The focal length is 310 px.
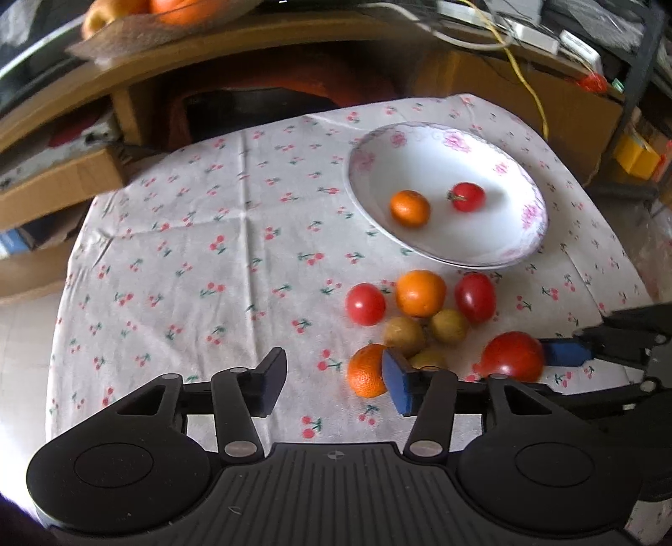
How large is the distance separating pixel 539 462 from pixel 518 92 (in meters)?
0.483

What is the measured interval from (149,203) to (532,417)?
34.0cm

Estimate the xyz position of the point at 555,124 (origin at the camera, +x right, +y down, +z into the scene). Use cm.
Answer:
(37.3, -27.1, 38.5)

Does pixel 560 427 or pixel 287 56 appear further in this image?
pixel 287 56

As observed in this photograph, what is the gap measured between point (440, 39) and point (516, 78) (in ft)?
0.471

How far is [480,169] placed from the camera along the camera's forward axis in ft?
0.935

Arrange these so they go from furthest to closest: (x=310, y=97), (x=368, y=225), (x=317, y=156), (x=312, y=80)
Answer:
(x=310, y=97), (x=312, y=80), (x=317, y=156), (x=368, y=225)

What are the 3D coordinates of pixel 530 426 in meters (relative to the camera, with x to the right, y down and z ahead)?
(0.049, 0.035, 0.061)

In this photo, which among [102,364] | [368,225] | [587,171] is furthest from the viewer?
[587,171]

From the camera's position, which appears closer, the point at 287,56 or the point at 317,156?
the point at 317,156

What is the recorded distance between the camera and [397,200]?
23.4 cm

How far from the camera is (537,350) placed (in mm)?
155

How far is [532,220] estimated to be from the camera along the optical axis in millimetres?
233

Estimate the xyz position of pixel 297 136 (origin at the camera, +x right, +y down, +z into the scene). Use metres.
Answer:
(-0.043, -0.166, 0.326)

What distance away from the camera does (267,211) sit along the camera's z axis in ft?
0.869

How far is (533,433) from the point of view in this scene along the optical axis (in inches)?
2.30

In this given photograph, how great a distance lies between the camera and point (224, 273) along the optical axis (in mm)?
230

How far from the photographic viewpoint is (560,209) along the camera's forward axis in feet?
0.913

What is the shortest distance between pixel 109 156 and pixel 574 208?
0.525 meters

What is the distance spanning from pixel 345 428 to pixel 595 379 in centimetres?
20.7

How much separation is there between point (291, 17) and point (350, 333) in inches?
13.04

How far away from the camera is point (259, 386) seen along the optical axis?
10.2cm

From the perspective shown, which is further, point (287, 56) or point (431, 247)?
point (287, 56)
